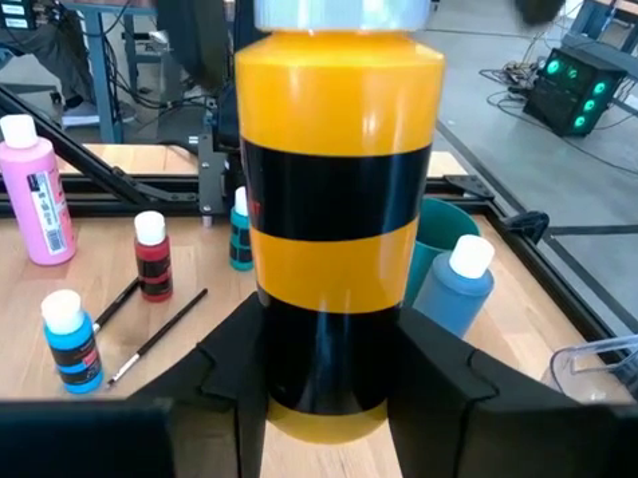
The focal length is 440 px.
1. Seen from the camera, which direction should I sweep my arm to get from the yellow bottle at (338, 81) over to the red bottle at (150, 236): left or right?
Left
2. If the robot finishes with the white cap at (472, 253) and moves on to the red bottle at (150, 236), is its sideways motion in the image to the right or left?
Left
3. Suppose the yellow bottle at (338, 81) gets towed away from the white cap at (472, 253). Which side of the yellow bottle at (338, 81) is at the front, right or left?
Left
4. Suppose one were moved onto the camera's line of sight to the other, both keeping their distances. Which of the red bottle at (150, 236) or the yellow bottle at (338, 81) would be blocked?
The red bottle
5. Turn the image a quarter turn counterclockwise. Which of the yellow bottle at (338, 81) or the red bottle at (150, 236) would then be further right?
The red bottle
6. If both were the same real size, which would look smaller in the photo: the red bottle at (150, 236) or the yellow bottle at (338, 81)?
The red bottle
